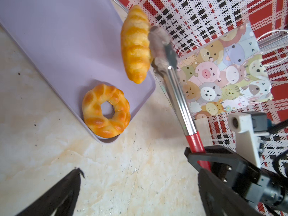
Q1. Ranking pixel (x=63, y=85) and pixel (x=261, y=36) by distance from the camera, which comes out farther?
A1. Pixel (x=261, y=36)

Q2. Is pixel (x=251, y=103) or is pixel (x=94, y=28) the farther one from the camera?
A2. Pixel (x=251, y=103)

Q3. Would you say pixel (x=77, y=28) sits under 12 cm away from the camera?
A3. No

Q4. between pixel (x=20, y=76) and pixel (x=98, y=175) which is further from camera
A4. Pixel (x=98, y=175)

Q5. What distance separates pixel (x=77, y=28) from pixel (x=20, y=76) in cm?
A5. Roughly 15.1 cm

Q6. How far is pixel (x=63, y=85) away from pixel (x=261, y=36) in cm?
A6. Roughly 90.6 cm

